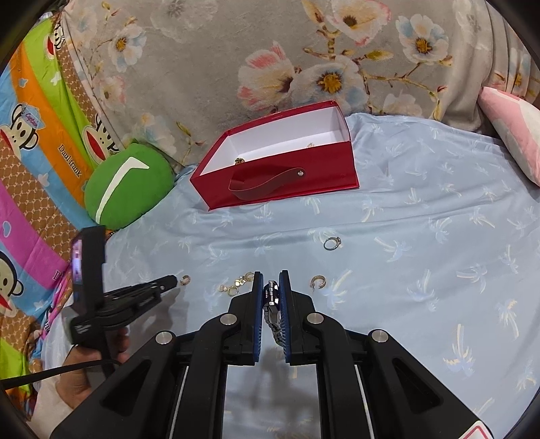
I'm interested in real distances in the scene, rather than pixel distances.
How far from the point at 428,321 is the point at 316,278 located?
0.143m

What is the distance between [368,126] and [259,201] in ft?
1.092

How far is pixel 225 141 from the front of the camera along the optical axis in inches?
21.74

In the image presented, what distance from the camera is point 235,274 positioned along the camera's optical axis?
29.0 cm

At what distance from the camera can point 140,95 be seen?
47.9 centimetres

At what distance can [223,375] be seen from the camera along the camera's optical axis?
0.181 feet

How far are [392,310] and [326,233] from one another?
142 millimetres

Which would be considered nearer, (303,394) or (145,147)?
(303,394)

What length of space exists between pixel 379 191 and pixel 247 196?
0.233 metres

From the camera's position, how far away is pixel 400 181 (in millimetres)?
329

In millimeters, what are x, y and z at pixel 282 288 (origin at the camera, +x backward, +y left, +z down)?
(-104, -6, 32)

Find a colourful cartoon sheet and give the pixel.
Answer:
(33,152)

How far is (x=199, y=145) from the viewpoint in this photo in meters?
0.645

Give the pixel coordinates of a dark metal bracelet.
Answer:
(273, 305)

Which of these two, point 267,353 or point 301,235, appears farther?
point 301,235

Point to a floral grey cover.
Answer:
(236, 51)

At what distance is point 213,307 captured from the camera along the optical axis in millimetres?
255

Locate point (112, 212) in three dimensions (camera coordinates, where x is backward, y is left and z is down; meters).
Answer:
(-0.549, 0.529, -0.048)

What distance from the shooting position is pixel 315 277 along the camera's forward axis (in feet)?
0.802

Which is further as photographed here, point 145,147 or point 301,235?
point 145,147
